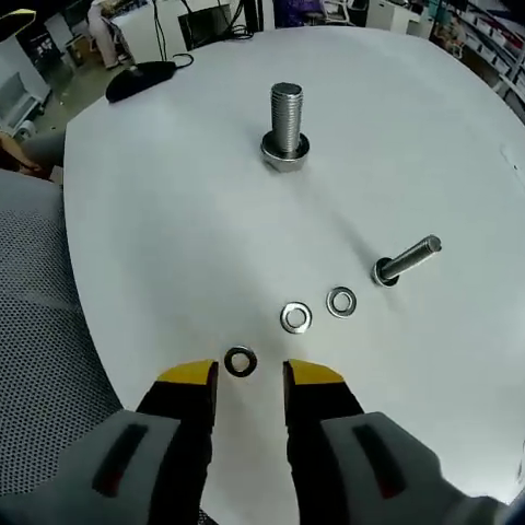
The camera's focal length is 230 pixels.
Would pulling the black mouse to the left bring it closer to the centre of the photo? no
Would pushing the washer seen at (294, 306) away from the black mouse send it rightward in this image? yes
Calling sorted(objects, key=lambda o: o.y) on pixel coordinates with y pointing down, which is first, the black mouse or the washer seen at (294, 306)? the black mouse
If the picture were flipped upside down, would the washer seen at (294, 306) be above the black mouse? yes
